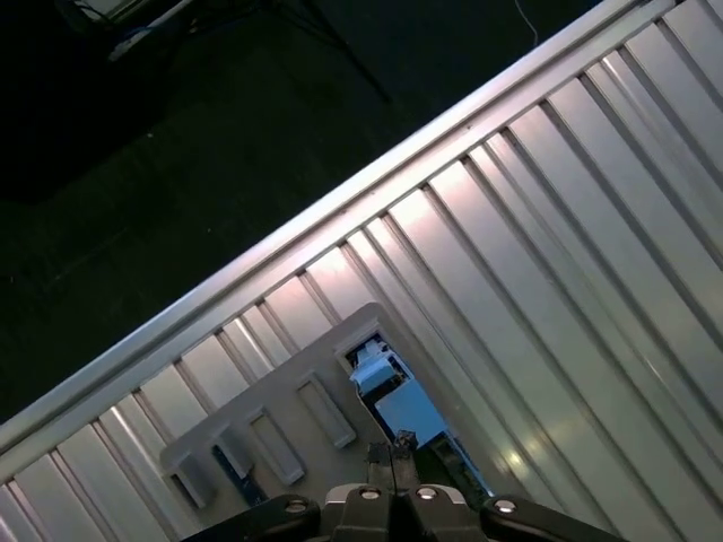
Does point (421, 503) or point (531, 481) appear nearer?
point (421, 503)

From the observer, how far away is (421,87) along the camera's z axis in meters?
1.187

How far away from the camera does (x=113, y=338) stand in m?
1.144

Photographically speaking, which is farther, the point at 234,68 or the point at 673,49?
the point at 234,68

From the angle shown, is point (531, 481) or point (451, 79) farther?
point (451, 79)

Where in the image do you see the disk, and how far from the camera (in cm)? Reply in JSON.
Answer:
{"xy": [389, 394], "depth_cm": 19.3}

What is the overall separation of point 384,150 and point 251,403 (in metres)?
0.948

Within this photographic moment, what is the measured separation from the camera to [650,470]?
34.7cm

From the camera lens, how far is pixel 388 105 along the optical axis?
118.0 cm

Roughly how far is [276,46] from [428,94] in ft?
1.400

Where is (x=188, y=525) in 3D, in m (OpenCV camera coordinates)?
(-0.132, 0.191, 0.340)

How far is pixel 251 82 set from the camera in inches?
46.53

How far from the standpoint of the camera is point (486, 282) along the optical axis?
353mm

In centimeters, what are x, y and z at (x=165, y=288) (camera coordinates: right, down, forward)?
(-50.0, 2.9, 114.7)

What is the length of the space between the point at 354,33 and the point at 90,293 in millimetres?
976

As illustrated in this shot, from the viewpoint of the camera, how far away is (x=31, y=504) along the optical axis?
34.1 cm

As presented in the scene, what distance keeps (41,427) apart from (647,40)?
1.897 ft

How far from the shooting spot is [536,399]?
0.349 meters
